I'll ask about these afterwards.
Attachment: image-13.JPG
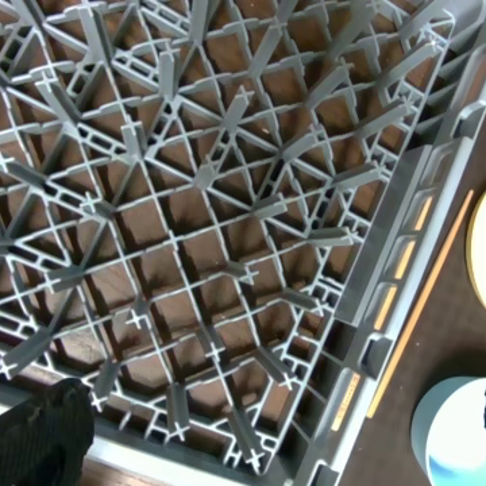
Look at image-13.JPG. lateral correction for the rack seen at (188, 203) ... Left: 7.8 cm.
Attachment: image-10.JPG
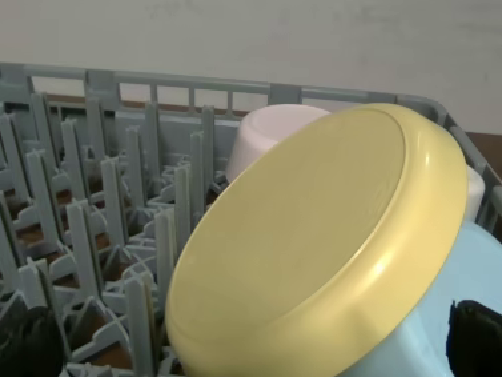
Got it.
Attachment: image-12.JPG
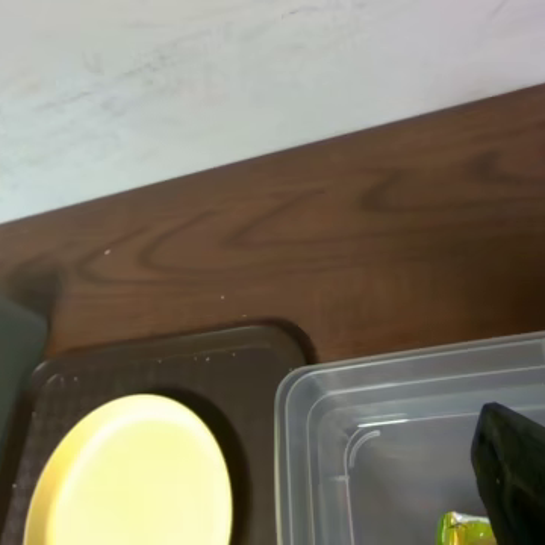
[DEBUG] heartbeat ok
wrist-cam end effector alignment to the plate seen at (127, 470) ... Left: 7.8 cm; down: 24.7 cm.
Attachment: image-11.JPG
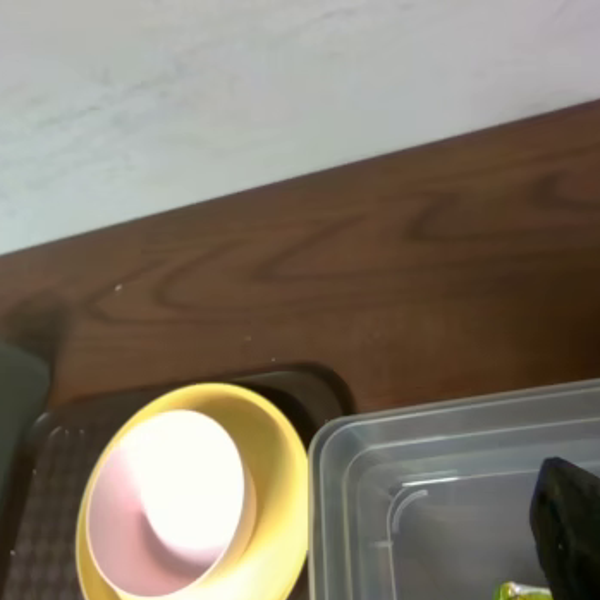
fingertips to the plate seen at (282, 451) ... 29.1 cm.
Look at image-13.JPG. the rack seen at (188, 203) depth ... 36.0 cm.
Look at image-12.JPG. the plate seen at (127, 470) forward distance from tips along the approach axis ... 22.7 cm.
